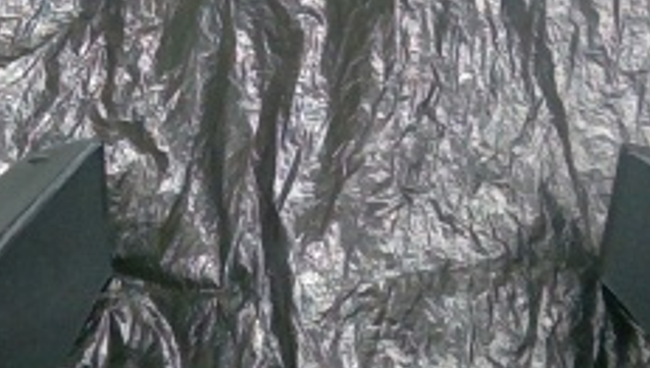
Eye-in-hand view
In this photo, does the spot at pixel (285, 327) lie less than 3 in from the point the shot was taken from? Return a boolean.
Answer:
false
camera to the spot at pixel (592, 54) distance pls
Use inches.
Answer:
Roughly 5.5 in from the viewpoint.
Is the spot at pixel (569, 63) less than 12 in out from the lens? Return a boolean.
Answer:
true
